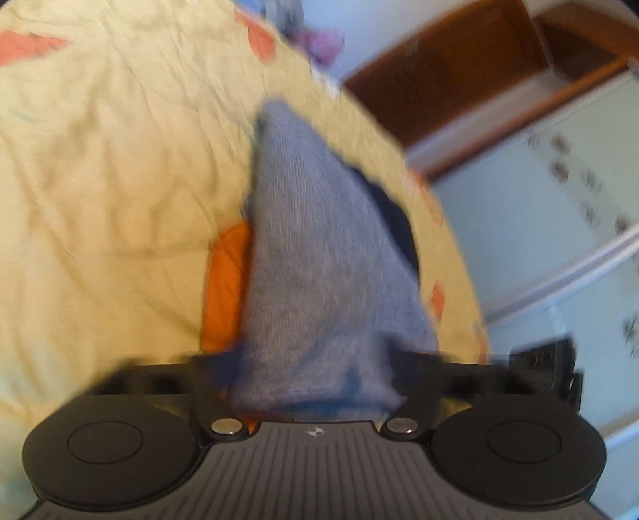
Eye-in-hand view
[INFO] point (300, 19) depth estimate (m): 1.4
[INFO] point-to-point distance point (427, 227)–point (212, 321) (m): 0.5
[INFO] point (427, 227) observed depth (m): 0.6
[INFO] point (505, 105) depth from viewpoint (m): 1.9
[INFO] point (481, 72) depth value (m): 1.8
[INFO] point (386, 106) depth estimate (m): 2.2
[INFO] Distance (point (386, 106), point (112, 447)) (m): 2.6
